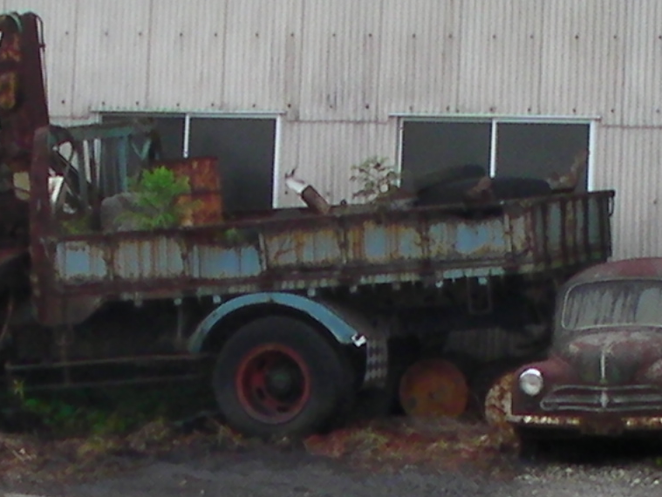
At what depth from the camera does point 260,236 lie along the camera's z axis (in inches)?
614

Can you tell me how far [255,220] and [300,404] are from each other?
1921 millimetres

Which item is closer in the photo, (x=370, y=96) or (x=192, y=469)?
(x=192, y=469)

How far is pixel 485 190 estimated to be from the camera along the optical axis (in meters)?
15.8

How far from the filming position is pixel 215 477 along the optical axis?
1431 centimetres

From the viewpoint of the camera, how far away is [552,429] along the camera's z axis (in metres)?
14.1

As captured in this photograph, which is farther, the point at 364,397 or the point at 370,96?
the point at 370,96

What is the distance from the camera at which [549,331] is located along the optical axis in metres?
16.4

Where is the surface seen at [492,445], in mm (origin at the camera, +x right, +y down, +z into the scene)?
(1394, 1698, 15163)

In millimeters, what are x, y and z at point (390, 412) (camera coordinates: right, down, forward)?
(561, 1555, 16599)

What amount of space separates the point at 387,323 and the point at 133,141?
3.34m

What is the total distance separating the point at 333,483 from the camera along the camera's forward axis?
13.9 m

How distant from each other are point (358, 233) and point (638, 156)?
442cm

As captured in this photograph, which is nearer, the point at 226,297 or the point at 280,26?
the point at 226,297

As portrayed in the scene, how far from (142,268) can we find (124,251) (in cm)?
23

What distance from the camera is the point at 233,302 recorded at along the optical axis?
15.6 meters

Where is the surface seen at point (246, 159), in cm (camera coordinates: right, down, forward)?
(-96, -102, 1991)

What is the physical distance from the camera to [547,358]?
14998mm

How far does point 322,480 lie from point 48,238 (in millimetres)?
3421

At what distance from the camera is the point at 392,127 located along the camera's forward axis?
1945 cm

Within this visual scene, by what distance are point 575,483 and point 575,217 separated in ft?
12.7
